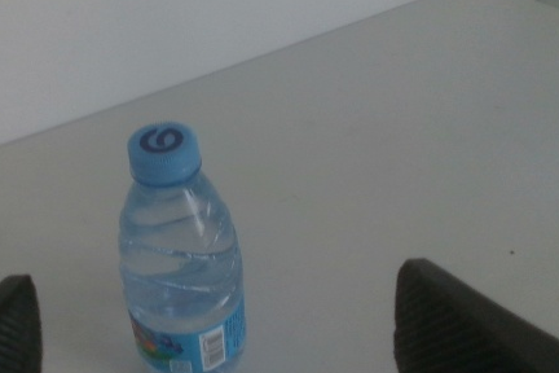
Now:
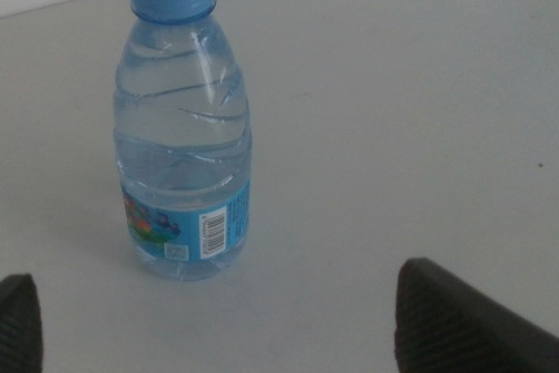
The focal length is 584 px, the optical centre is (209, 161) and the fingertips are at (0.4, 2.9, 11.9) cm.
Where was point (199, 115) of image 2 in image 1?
[193, 254]
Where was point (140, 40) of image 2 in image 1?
[138, 199]
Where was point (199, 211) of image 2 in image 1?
[199, 332]
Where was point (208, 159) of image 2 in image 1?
[204, 289]
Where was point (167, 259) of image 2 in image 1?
out of view
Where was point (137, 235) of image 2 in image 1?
[144, 352]
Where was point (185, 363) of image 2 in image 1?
out of view
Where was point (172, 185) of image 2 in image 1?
[174, 313]
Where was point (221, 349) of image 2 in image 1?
out of view
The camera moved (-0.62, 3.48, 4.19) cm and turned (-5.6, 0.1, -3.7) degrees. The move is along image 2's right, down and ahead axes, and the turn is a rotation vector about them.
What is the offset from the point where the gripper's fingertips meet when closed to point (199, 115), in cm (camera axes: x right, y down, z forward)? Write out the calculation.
Match in image 1: (193, 254)
Lens distortion: small
With the camera's turn undone = (193, 254) rotated by (5.6, -0.1, 3.7) degrees = (188, 195)
Shift in y = 195 - 115 = 80 px
Pixels from centre = 195 - 161 = 34 px
Depth = (focal length × move down - pixels from centre × move ahead) / shift = (584 × 3.48 - 34 × 4.19) / 80 = (2032.32 - 142.46) / 80 = 1889.86 / 80 = 23.6 cm
Right of the camera = (x - centre x) × depth / focal length = (199 - 209) × 23.6 / 584 = -0.4 cm
Down from the camera = (y - centre y) × depth / focal length = (115 - 161) × 23.6 / 584 = -1.9 cm
Offset = (right, down, depth) - fingertips = (-0.4, -1.9, 23.6) - (0.4, 2.9, 11.9) = (-0.8, -4.8, 11.7) cm
Is that point where the fingertips would close? no
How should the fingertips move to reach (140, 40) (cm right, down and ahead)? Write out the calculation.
Match in image 1: (138, 199)
Lens distortion: small
With the camera's turn undone = (138, 199) rotated by (5.6, -0.1, 3.7) degrees = (137, 137)
Shift in y = 137 - 40 = 97 px
Pixels from centre = 137 - 161 = -24 px
Depth = (focal length × move down - pixels from centre × move ahead) / shift = (584 × 3.48 - (-24) × 4.19) / 97 = (2032.32 - (-100.56)) / 97 = 2132.88 / 97 = 22.0 cm
Right of the camera = (x - centre x) × depth / focal length = (140 - 209) × 22.0 / 584 = -2.6 cm
Down from the camera = (y - centre y) × depth / focal length = (40 - 161) × 22.0 / 584 = -4.6 cm
Offset = (right, down, depth) - fingertips = (-2.6, -4.6, 22.0) - (0.4, 2.9, 11.9) = (-3.0, -7.5, 10.1) cm
Is that point where the fingertips would close? no
